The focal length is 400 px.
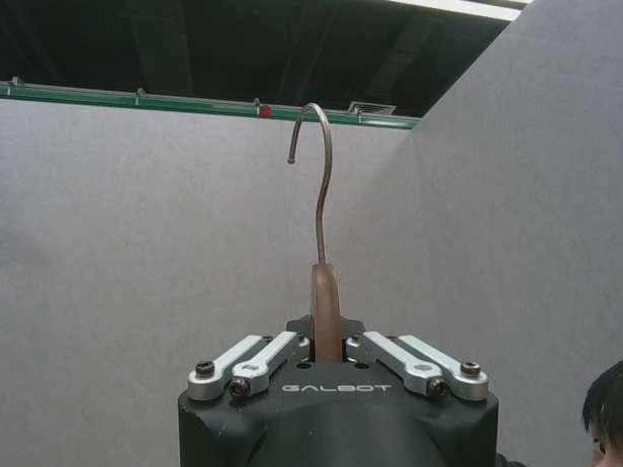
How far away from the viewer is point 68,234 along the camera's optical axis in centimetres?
140.5

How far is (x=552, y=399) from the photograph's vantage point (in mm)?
1111

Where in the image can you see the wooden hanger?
(328, 308)

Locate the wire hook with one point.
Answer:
[328, 166]

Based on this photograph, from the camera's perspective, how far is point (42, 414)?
4.067ft

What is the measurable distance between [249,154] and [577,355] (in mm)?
1322

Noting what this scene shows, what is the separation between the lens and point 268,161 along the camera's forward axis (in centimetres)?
168.0

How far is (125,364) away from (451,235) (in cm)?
130.3

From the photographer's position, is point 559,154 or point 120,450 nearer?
point 559,154

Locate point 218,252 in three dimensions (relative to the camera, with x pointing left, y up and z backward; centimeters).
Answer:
(35.8, -7.3, -152.5)

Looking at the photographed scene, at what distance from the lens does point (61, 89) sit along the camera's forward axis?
3.176m

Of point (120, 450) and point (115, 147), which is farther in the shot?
point (115, 147)

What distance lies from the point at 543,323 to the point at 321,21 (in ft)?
11.325

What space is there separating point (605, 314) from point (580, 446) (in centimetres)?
35.9

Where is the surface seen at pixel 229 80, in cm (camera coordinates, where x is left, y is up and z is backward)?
(93.1, 173.0, -445.4)

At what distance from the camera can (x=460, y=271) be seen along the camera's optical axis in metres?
1.529

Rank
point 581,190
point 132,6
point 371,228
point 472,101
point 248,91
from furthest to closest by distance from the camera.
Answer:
point 248,91
point 132,6
point 371,228
point 472,101
point 581,190

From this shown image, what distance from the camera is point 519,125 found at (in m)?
1.247

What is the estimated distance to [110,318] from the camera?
1.366 meters
